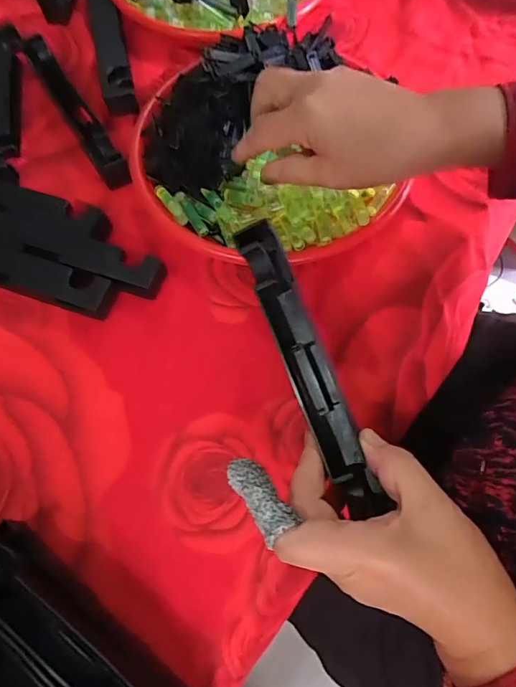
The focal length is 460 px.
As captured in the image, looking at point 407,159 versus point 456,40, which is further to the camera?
point 456,40

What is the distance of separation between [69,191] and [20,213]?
54mm

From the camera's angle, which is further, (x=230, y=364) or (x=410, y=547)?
(x=230, y=364)

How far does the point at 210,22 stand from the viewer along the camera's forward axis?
0.496 m

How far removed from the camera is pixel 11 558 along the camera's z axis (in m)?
0.304

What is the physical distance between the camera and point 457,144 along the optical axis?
305mm

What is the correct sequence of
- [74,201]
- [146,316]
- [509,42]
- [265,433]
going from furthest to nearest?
[509,42]
[74,201]
[146,316]
[265,433]

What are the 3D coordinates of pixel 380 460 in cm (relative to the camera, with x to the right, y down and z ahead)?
(6.9, 6.6, 25.4)

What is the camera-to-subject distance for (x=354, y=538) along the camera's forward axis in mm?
221

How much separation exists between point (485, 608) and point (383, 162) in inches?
10.76

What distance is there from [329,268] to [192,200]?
0.436 ft

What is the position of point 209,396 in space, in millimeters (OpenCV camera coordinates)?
(-38, 43, 369)

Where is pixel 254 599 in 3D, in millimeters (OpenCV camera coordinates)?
(-3, 178, 312)

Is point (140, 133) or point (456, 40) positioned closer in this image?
point (140, 133)

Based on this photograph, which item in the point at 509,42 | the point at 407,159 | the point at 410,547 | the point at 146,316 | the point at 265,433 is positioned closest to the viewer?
the point at 410,547

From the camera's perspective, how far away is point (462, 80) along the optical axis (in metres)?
0.501

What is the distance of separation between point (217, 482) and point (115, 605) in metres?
0.107

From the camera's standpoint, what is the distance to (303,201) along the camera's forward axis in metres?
0.401

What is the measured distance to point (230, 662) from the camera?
0.305 meters

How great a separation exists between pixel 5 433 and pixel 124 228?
0.204 metres

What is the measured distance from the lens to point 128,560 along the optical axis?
33.0 centimetres

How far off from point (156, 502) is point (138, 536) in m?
0.027

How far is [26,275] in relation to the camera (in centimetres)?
40.0
